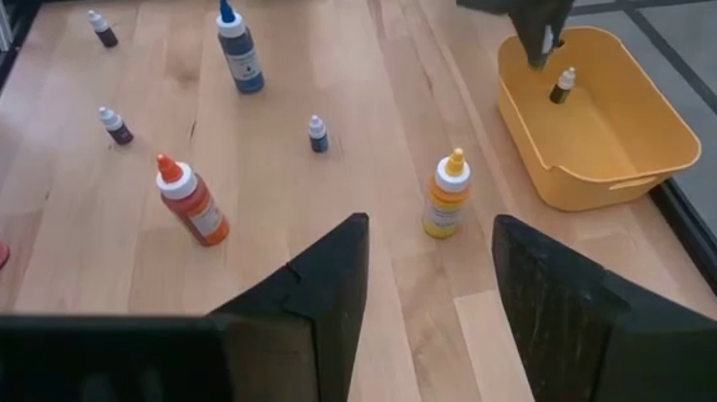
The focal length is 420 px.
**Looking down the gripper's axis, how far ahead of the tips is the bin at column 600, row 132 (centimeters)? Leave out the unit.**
37.2

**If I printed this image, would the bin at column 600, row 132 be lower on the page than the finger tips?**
no

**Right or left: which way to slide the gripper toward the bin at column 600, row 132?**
right

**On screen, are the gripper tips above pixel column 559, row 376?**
yes

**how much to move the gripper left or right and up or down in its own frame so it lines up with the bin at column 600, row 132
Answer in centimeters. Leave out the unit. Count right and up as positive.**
[23.0, -7.7]

